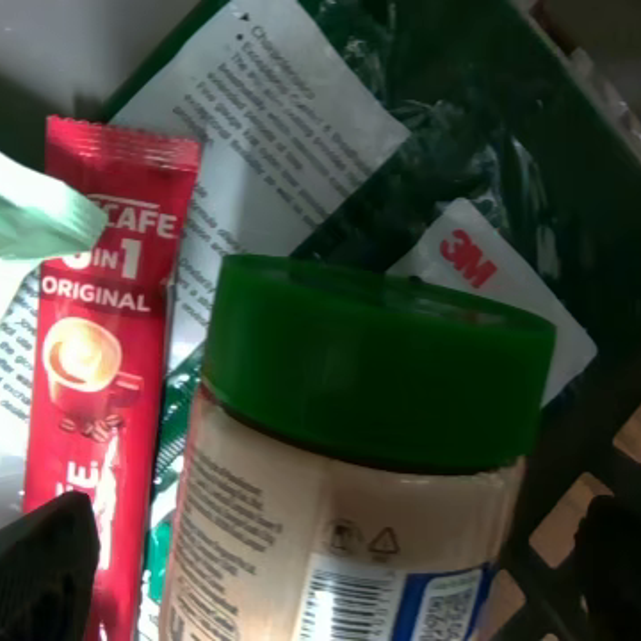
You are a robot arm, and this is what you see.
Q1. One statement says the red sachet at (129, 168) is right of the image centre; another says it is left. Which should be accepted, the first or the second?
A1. the second

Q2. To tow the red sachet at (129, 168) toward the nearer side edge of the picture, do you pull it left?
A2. yes

